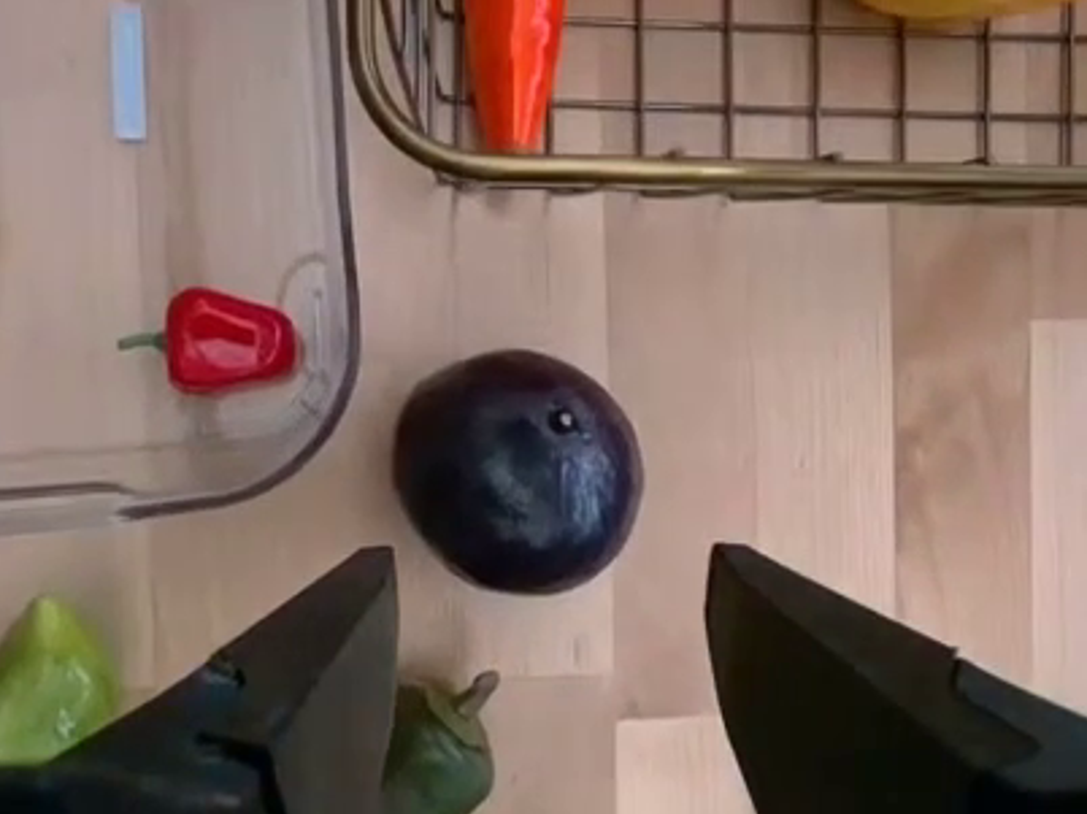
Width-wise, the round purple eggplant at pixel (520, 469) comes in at 6.6 centimeters.
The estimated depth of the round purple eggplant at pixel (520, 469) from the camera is 22.0 centimeters.
